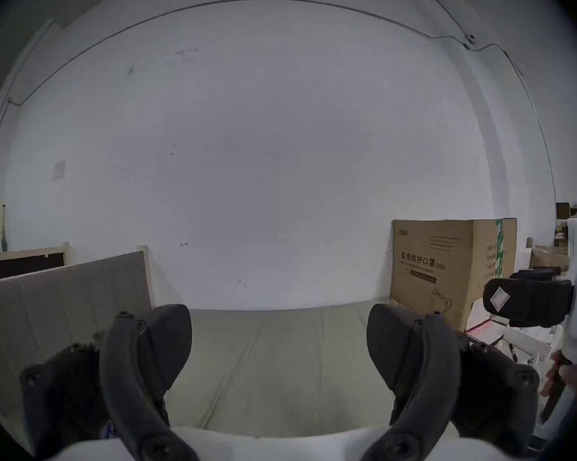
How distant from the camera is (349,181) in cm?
110.1

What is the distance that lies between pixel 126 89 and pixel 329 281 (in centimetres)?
203.4

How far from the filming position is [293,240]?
1081 mm

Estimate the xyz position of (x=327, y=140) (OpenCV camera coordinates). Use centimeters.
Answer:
(23.3, -53.2, 107.7)

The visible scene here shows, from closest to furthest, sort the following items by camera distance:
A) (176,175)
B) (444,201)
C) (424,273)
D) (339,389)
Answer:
1. (339,389)
2. (424,273)
3. (176,175)
4. (444,201)

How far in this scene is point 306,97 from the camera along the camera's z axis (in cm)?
105.3

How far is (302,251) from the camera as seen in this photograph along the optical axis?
1.088 metres

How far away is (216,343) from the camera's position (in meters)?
0.704

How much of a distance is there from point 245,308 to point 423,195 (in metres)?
1.370

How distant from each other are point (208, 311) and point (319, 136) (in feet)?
3.956

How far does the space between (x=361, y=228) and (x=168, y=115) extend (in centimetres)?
141.0

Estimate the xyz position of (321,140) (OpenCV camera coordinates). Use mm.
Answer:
(199, -529, 1073)

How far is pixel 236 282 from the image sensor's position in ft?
3.473

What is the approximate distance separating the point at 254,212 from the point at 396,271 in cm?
93.0

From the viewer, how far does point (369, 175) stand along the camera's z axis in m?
1.112

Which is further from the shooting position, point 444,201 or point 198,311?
point 444,201

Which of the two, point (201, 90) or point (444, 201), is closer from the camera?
point (201, 90)

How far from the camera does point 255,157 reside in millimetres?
1041

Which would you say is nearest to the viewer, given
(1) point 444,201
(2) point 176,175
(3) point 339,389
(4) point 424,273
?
(3) point 339,389

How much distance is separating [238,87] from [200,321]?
1391mm

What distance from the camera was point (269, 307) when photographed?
3.545 ft

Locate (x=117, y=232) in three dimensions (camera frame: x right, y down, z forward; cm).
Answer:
(-110.4, 2.7, 96.4)

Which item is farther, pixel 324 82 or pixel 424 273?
pixel 324 82
